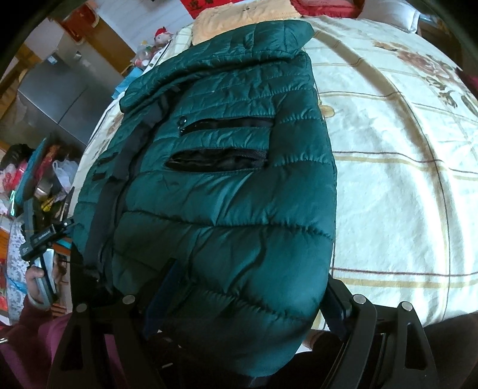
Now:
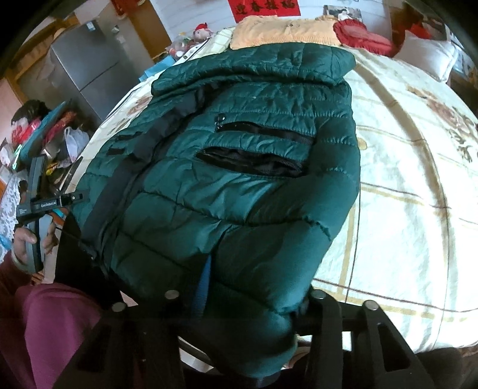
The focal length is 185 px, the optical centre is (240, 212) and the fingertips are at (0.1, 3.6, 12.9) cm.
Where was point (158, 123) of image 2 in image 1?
[130, 140]
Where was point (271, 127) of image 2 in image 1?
[229, 118]
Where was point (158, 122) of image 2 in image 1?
[130, 139]
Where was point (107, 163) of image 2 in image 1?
[93, 189]
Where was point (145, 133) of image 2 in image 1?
[120, 153]
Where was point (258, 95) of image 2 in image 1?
[216, 88]
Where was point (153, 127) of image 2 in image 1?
[125, 145]
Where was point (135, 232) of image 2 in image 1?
[126, 250]
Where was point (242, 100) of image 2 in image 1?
[201, 97]
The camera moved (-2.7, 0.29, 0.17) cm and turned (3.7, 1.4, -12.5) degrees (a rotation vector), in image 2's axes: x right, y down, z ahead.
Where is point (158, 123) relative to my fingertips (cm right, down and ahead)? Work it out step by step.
Match in image 1: (130, 140)
Lens distortion: too large to triangulate
Depth by eye ≈ 23.9 cm
Right of the camera ≈ -12.6 cm
Down from the camera ≈ -13.6 cm
From the fingertips = (right, down, depth) - fingertips = (-12.6, -13.6, 23.9) - (0.1, 3.6, 12.9) = (-12.7, -17.2, 11.0) cm
If I closed now, would that point be between the fingertips? no
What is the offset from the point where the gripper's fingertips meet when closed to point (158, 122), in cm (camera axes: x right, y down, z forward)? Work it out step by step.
Match in image 1: (130, 139)
Lens distortion: too large to triangulate
Depth by eye ≈ 24.0 cm
Right of the camera ≈ -12.7 cm
Down from the camera ≈ -13.8 cm
From the fingertips = (right, down, depth) - fingertips = (-12.7, -13.8, 24.0) - (0.1, 3.6, 12.9) = (-12.8, -17.4, 11.1) cm
If I closed now, would that point be between the fingertips? no
